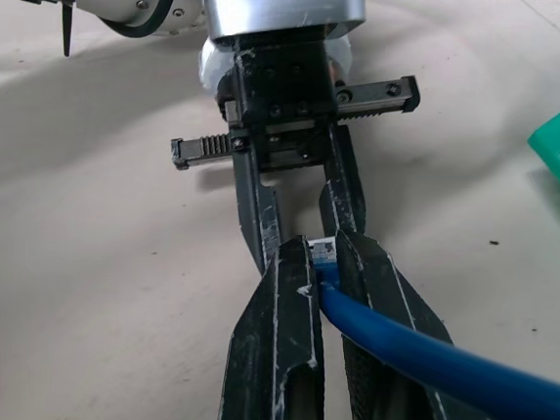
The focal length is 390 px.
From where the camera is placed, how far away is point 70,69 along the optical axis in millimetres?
230

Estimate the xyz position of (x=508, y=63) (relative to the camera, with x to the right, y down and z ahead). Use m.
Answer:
(0.128, -0.082, 0.211)

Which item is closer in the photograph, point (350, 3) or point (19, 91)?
point (350, 3)

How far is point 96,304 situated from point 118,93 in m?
0.12

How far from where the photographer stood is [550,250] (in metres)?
0.16

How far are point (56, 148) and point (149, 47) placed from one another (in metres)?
0.08

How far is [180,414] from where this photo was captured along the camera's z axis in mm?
140

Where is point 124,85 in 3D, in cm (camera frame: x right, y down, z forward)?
(-8.8, -7.1, 22.1)

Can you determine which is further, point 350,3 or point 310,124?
point 310,124

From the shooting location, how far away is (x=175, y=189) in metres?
0.18

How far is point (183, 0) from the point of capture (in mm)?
193

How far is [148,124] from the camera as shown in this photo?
205mm

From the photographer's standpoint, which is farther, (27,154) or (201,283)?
(27,154)

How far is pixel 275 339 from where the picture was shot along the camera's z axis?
6.2cm

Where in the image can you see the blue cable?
(438,364)

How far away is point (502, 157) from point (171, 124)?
0.545 ft

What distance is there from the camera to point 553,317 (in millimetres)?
147

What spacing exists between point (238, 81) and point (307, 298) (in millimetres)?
92
